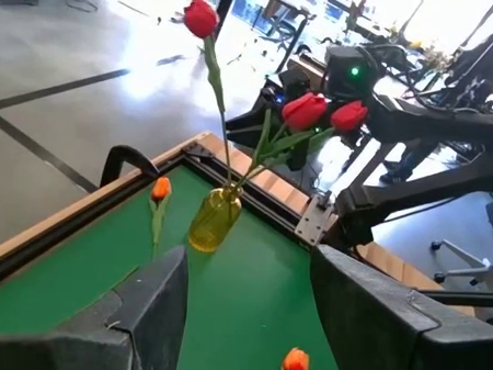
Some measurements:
(1) Viewing this image upside down (turned, not mirrored), which side of the orange tulip near 295,366 is the yellow vase near 217,215 on, right or left?
Solution: Right
(2) Were the yellow vase near 217,215 and the orange tulip near 295,366 swapped, would the camera then see the orange tulip near 295,366 to the left or right of the yellow vase near 217,215?
Solution: Left
(3) Scanning upward from the bottom edge of the image, which of the yellow vase near 217,215 or the orange tulip near 295,366 do you hit last?
Solution: The yellow vase
